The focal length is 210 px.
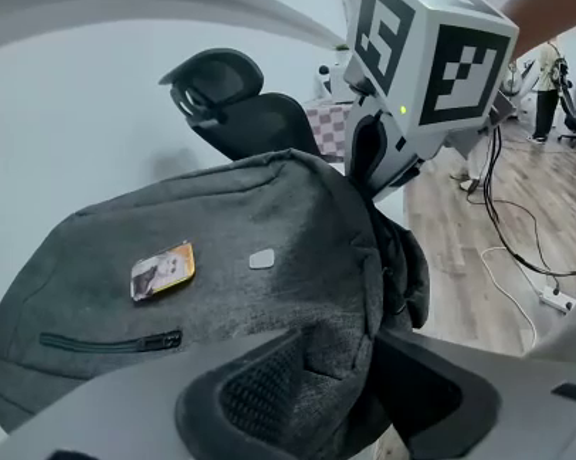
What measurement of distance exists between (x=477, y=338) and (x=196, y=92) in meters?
1.205

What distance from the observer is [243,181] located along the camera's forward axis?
0.847ft

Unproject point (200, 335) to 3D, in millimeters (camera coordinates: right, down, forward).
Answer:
(-61, 70, 138)

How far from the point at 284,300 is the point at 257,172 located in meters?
0.172

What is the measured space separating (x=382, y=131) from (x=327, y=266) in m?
0.121

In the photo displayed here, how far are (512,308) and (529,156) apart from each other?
220.0 cm

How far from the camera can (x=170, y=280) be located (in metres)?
0.166

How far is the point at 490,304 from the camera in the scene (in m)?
0.612

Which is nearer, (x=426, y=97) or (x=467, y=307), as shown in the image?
(x=426, y=97)

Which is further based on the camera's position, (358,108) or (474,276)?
(474,276)

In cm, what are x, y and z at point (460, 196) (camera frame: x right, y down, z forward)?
(120.5, -23.8, 119.5)

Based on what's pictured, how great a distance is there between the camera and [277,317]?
131 mm

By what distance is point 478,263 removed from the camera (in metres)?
0.771

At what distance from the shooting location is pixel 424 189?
137.3 cm

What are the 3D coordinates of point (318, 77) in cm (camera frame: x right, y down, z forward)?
(26.7, -167.6, 203.8)

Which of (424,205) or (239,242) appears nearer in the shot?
(239,242)

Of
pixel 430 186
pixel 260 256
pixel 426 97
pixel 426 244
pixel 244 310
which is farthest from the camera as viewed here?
pixel 430 186

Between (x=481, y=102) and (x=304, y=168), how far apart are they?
0.180 meters

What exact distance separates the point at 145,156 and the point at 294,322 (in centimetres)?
81.3

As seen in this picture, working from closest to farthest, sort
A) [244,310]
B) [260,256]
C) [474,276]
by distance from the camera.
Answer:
[244,310], [260,256], [474,276]

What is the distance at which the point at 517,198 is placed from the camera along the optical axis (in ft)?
3.244

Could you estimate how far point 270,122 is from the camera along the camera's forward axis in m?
0.523

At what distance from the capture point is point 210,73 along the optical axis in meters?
0.448
